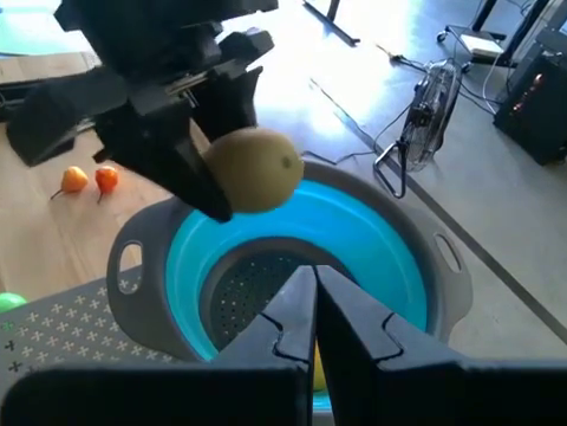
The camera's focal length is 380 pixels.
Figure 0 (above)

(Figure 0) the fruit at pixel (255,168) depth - 210 mm.
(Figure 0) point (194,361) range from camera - 199 mm.
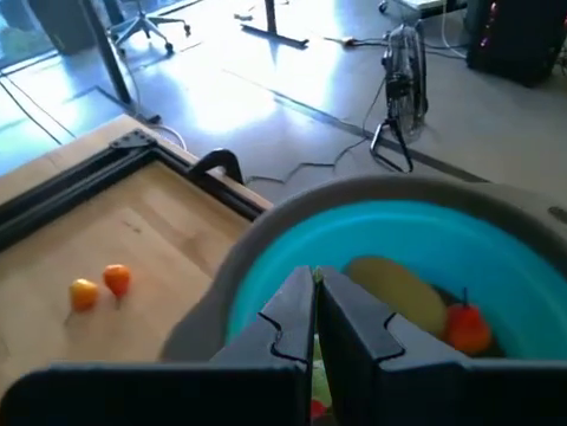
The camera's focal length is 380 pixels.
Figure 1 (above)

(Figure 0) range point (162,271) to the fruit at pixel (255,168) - 86 mm.
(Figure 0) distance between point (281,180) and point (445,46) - 3722 mm.
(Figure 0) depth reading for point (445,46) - 3338 mm.
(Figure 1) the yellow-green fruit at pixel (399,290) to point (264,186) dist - 1687 mm.
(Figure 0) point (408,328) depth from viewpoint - 68 mm.
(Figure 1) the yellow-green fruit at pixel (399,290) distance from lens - 221 mm.
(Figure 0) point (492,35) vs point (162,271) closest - Point (162,271).
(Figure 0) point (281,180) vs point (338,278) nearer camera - Point (338,278).
